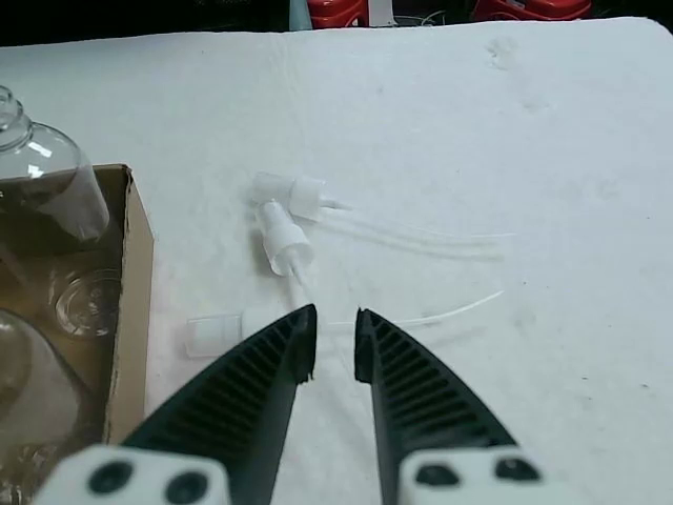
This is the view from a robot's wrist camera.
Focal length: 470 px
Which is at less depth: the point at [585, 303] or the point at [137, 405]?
The point at [137, 405]

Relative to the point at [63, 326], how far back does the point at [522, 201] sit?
78mm

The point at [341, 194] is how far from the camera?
288mm

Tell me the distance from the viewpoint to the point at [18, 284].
230mm

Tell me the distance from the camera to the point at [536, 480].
74mm

